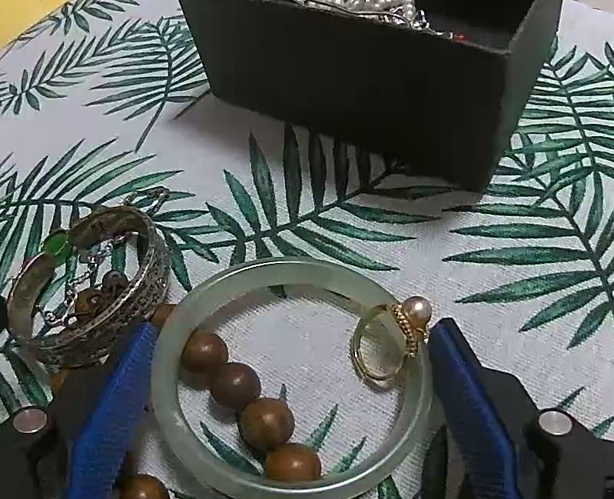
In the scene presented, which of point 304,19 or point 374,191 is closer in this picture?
point 304,19

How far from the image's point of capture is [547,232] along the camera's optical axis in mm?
142

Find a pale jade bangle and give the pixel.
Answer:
(295, 380)

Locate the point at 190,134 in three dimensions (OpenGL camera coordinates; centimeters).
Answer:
(-4.9, 4.8, -19.3)

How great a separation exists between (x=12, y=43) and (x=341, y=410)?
1.184 feet

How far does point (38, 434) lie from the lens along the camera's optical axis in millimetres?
70

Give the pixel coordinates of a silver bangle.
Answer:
(94,296)

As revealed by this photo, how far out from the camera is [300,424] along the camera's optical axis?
121mm

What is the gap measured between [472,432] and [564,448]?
0.85 inches

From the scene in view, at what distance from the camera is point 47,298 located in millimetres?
155

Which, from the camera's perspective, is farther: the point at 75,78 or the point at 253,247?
the point at 75,78

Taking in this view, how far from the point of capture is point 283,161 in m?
0.176

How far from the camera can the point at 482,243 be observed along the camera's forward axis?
0.473 feet

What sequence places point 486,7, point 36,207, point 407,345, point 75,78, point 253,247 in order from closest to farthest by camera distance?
point 407,345 < point 253,247 < point 36,207 < point 486,7 < point 75,78

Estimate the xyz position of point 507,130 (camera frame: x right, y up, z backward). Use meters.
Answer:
(0.067, 0.039, -0.145)

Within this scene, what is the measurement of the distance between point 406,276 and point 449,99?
0.054 metres

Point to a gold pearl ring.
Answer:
[386, 341]

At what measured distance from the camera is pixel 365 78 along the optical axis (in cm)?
14.2

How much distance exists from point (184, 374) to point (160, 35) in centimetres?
20.9

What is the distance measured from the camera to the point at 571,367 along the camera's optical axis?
0.116 m

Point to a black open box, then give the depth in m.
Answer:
(371,56), 0.133 m
